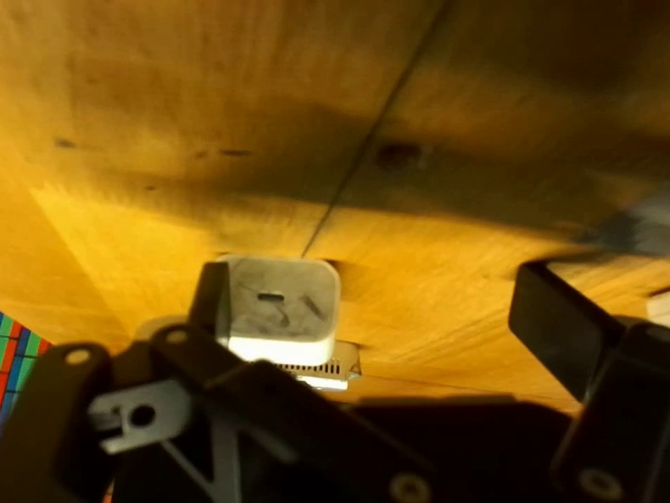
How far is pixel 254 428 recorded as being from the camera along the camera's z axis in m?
0.085

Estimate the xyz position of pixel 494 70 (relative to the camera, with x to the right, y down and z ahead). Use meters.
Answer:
(0.023, -0.027, 0.078)

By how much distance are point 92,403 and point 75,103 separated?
5.4cm

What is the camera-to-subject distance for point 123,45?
7.6cm

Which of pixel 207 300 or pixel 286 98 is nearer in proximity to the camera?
pixel 286 98

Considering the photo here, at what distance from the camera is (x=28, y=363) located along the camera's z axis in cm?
67.4

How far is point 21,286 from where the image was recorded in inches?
8.64

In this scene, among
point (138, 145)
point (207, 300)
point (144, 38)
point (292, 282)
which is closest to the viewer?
point (144, 38)

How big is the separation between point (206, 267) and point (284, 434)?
0.075 m

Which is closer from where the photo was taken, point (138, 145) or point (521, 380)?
point (138, 145)

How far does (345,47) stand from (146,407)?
0.276 ft

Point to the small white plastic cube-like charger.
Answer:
(280,308)

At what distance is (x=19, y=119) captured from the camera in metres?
0.096

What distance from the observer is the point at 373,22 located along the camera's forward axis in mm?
70

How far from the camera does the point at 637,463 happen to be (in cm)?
7.3

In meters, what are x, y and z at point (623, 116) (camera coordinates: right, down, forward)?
(0.046, -0.022, 0.086)

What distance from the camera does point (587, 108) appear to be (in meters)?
0.085
